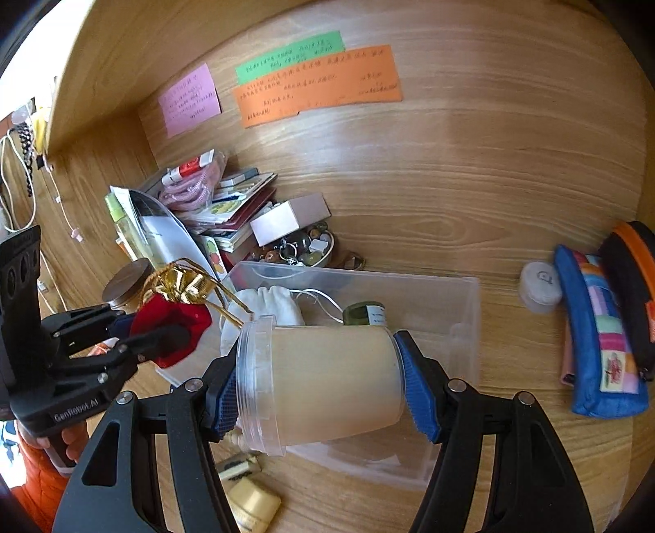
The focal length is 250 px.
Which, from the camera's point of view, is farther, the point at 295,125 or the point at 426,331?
the point at 295,125

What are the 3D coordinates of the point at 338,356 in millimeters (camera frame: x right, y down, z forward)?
(6, 32, 95)

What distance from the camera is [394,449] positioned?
163 millimetres

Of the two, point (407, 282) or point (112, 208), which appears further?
point (112, 208)

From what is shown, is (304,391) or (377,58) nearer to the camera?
(304,391)

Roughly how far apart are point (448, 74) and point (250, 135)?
0.257 m

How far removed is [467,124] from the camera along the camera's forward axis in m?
0.188

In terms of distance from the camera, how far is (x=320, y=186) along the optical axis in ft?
1.023

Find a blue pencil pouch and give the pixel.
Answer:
(598,332)

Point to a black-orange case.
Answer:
(631,279)

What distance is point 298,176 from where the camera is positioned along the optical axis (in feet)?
1.032

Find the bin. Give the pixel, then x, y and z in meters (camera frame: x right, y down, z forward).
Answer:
(459, 312), at (0.125, 0.036, 0.208)

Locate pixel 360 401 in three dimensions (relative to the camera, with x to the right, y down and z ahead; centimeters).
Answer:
(1.4, 4.9, 8.8)

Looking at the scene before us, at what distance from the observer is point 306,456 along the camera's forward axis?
0.174 m

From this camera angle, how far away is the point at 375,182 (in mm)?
277

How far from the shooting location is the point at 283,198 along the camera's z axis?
1.139 feet

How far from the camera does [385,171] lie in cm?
26.2

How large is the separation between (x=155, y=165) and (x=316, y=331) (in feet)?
1.690

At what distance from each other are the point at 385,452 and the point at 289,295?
178mm
